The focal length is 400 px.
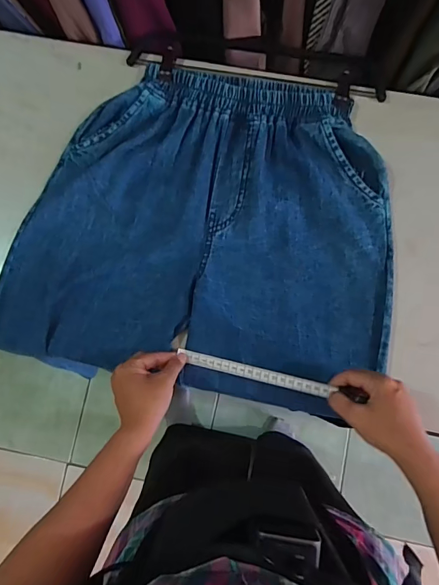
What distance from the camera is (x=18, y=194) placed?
64.2cm

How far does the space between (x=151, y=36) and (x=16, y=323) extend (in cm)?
44.1

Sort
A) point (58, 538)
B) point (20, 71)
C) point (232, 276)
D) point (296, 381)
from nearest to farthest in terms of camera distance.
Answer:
point (58, 538) < point (296, 381) < point (232, 276) < point (20, 71)

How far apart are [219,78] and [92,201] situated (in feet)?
0.812

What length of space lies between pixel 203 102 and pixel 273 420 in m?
0.910

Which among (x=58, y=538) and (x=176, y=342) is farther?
(x=176, y=342)

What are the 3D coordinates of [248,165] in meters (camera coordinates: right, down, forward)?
(0.039, -0.171, 0.541)

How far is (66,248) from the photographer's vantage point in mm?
543

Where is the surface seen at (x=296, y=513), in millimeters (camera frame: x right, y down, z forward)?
(76, 217, 394)

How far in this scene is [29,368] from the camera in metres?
1.195

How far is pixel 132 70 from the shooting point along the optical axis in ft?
1.906

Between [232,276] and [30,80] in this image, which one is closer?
[232,276]

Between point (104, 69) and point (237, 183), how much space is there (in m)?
0.267

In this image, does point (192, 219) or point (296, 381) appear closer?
point (296, 381)

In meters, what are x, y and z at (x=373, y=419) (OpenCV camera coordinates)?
(0.152, 0.125, 0.396)

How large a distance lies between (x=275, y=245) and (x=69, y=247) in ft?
0.911

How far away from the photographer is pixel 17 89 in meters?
0.609

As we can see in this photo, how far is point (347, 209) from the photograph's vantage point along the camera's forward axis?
525 mm

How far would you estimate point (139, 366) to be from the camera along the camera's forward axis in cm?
46.5

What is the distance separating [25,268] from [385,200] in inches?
19.10

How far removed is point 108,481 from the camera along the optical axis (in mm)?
386

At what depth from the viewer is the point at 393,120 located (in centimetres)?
56.0

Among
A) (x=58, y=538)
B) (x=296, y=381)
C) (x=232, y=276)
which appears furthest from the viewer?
(x=232, y=276)
